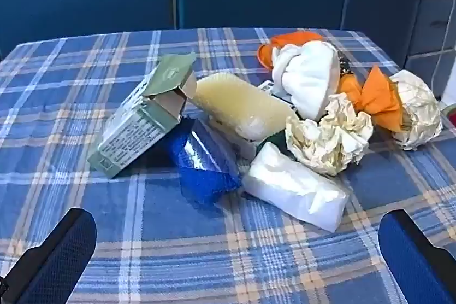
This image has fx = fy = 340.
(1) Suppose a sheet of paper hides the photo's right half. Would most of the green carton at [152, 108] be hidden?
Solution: no
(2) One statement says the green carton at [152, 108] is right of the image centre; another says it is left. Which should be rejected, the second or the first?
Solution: the first
